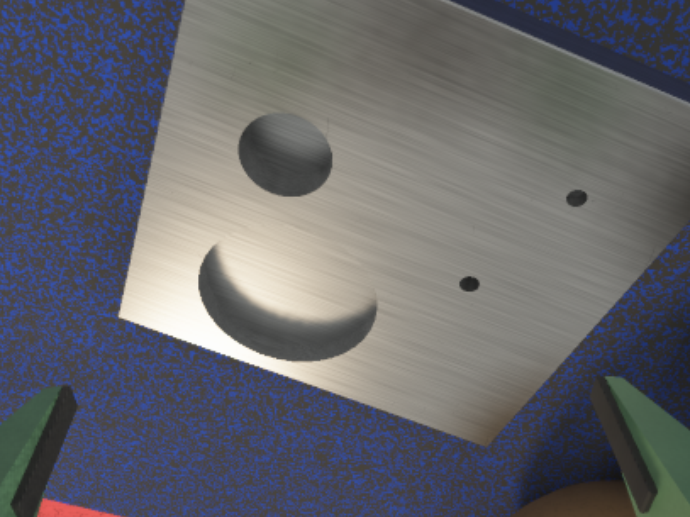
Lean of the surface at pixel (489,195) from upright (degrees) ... 90
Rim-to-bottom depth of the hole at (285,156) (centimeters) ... 1
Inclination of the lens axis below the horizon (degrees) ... 51
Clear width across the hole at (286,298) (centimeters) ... 5
